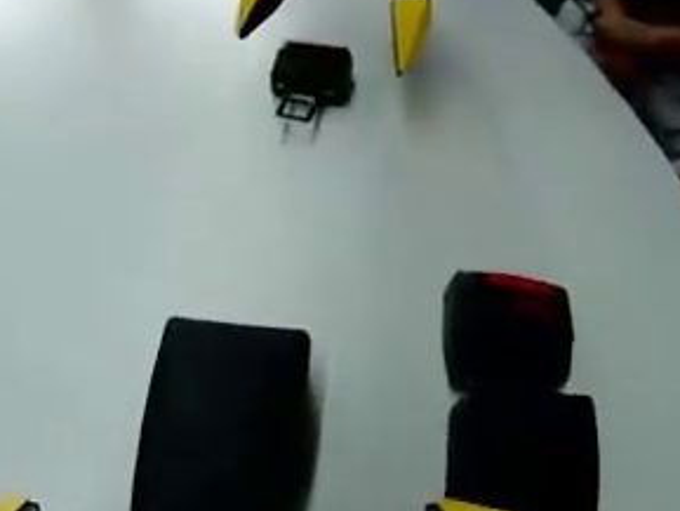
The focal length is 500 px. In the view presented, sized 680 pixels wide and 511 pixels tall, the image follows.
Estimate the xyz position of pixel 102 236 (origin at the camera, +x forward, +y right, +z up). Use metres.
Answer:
(0.208, -0.107, 0.009)

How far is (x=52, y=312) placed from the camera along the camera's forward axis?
177mm

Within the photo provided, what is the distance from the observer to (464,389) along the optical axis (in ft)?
0.574

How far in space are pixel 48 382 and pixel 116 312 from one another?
0.132 ft

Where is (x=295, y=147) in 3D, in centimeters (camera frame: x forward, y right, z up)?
(26.5, -2.3, 5.9)

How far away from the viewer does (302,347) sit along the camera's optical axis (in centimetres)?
15.0

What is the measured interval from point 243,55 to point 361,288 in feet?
0.720

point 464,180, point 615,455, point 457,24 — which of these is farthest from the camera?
point 457,24

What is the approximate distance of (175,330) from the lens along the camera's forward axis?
0.146 metres

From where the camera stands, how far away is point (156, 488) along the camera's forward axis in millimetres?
119

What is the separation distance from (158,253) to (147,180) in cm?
5.2

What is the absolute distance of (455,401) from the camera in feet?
0.581

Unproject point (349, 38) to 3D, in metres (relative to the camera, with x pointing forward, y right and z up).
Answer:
(0.373, 0.014, 0.171)

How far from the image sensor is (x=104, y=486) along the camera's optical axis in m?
0.137

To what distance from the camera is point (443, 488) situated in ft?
0.507

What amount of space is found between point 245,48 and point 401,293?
0.781ft

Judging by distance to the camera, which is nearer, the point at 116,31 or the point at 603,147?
the point at 603,147

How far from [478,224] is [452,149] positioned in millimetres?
62

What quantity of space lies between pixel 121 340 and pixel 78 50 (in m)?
0.284

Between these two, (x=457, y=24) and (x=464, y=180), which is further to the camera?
(x=457, y=24)

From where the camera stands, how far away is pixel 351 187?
9.77 inches

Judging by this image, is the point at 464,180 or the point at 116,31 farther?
the point at 116,31

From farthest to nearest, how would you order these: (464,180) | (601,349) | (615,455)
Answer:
(464,180), (601,349), (615,455)
